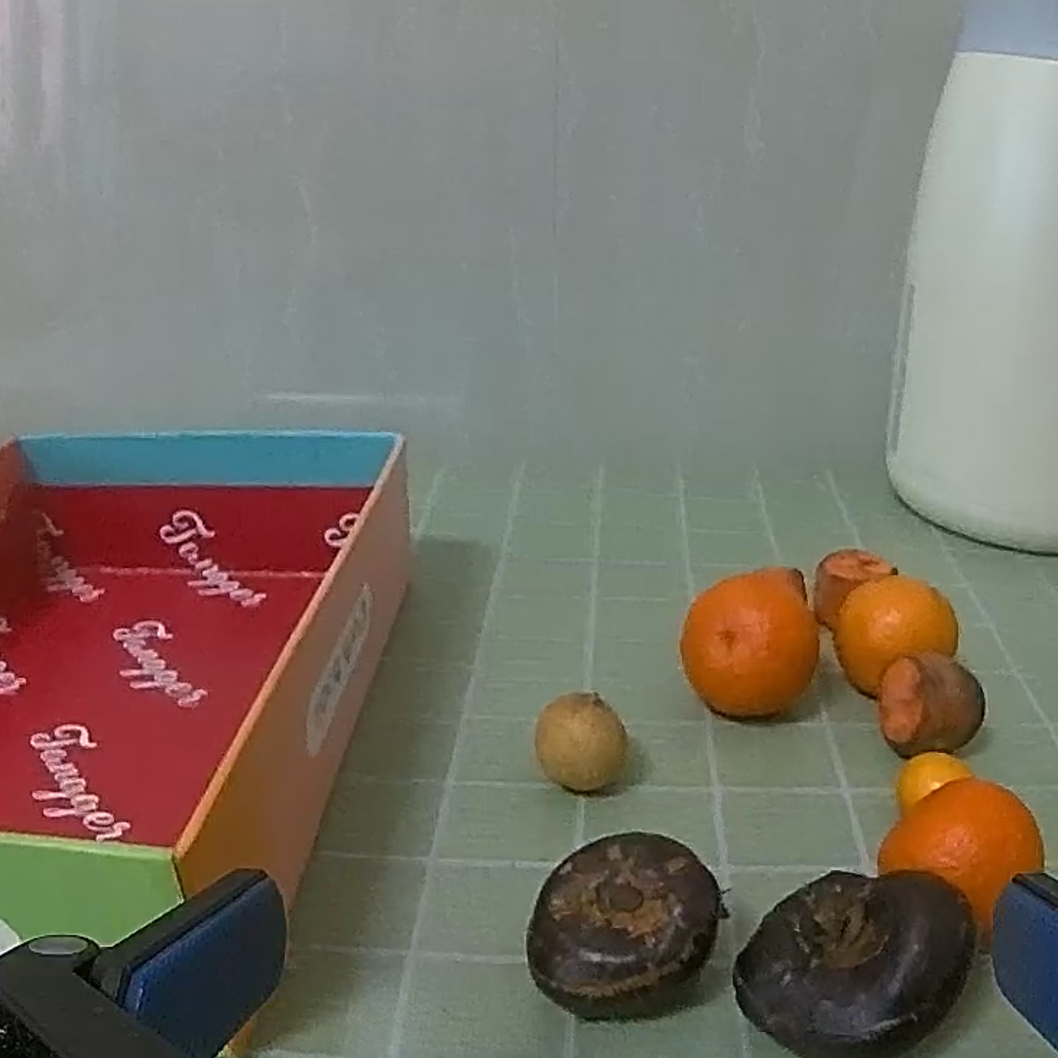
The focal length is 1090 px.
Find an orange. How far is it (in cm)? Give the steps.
Pixel: (888, 617)
Opposite edges: (837, 652), (948, 599)
Span in the image = √((948 − 837)² + (652 − 599)²) = 123 px
True span ≈ 3.9 cm
Depth = focal length × true span / span in the image = 1090 × 3.9 / 123 = 34.6 cm
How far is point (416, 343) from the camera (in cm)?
53.8
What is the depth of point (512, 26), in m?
0.467
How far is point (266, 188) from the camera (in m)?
0.502
